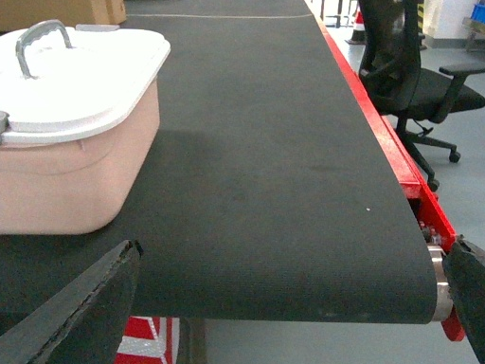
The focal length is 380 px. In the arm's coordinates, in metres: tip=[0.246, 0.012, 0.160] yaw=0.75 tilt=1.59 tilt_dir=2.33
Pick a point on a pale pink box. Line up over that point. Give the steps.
Pale pink box: pixel (53, 119)
Going straight down, the gripper lands: below the picture
Gap right in the picture ≈ -0.184 m
Gap up in the picture ≈ 0.216 m
Picture right, in the arm's axes = (cos(yaw), sin(yaw)) = (cos(0.75), sin(0.75)) = (0.732, 0.682)
Picture up, in the arm's axes = (-sin(yaw), cos(yaw)) = (-0.682, 0.732)
Move = gap right * picture right + gap up * picture up = -0.184 * (0.732, 0.682) + 0.216 * (-0.682, 0.732) = (-0.282, 0.033) m
Goal = tip + move = (0.246, 0.012) + (-0.282, 0.033) = (-0.036, 0.045) m
Length of the move = sqrt((-0.282)^2 + 0.033^2) = 0.284 m
Lined up before the move (within 0.02 m)? 0.284 >= 0.02, so no
